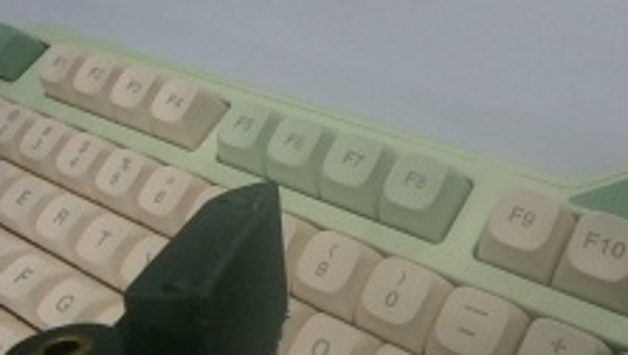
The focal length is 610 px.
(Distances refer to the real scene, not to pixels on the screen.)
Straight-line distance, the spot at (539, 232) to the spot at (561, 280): 0.5 inches.
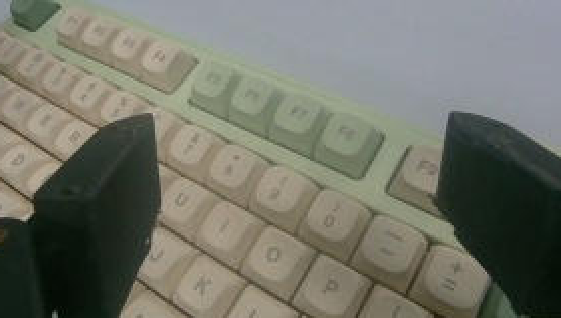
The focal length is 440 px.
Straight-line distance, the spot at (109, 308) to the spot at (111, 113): 4.4 inches.
